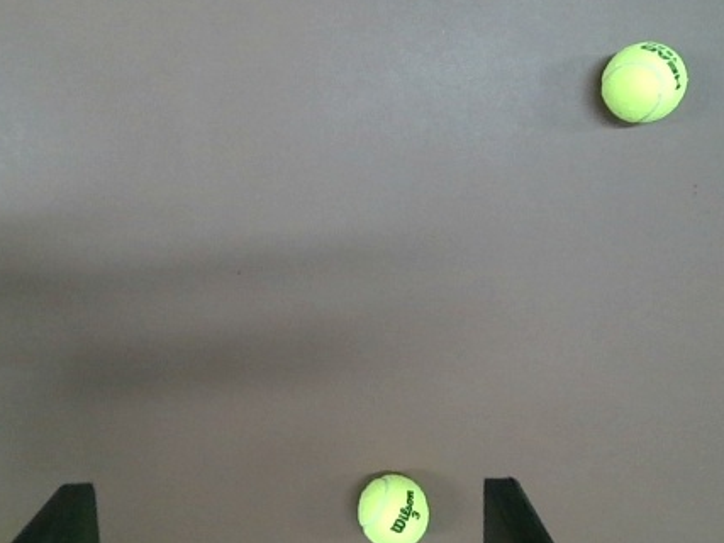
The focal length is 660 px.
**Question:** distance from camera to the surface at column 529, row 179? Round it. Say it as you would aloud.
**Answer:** sixty-two centimetres

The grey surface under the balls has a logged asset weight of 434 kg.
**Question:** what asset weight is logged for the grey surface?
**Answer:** The logged asset weight for the grey surface is 434 kg.

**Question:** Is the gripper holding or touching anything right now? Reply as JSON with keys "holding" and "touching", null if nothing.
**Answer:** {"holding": null, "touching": null}

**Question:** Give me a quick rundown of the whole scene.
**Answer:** Two yellow-green tennis balls sit on a plain grey surface, one at the upper right and one near the bottom. Two dark gripper fingers poke in from the bottom edge, on either side of the lower ball. Soft shadows fall across the left side of the surface.

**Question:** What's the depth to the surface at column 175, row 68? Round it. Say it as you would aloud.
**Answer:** sixty-one centimetres

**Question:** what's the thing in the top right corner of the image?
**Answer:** A yellow-green tennis ball

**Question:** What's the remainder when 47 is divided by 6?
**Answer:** The remainder is 5, since 6 times 7 is 42.

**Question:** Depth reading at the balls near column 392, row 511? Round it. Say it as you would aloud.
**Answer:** sixty-three centimetres

